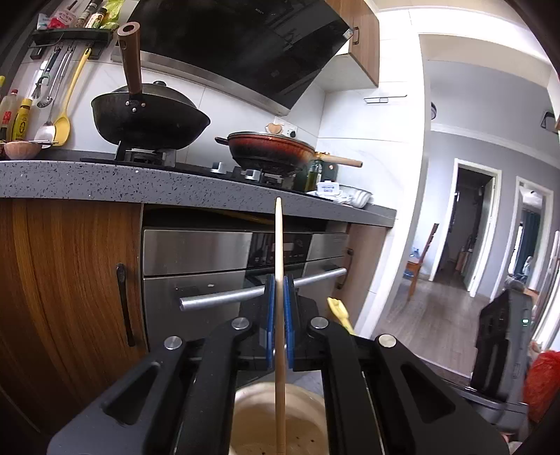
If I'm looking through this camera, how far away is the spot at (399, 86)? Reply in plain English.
Close to 34.3 inches.
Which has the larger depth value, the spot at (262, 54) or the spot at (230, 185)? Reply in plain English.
Looks like the spot at (262, 54).
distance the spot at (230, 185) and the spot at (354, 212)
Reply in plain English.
16.7 inches
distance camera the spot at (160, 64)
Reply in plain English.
The spot at (160, 64) sits about 21.3 inches away.
